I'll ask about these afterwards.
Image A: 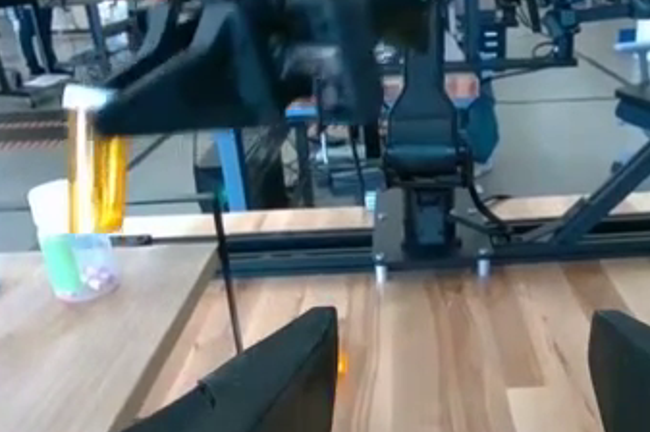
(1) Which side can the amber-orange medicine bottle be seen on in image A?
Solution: left
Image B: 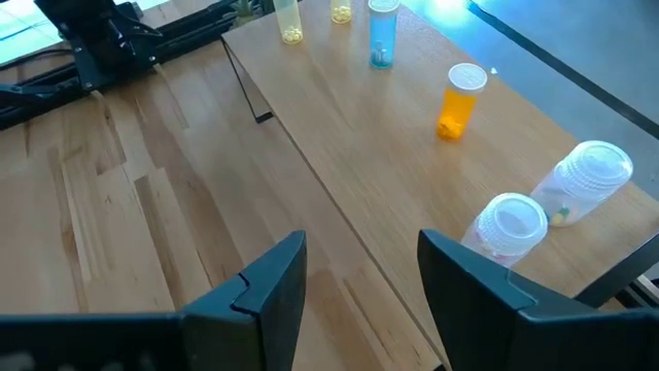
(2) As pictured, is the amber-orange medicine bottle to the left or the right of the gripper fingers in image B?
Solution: right
